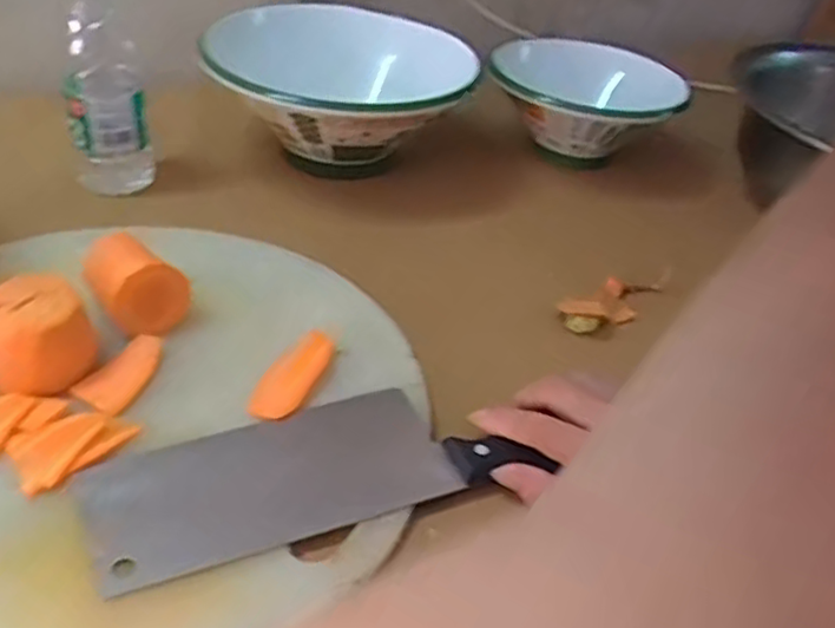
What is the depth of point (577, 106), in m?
0.71
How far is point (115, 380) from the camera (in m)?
0.44
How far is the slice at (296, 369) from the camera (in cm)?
46.0
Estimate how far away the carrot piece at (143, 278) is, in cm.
47.8
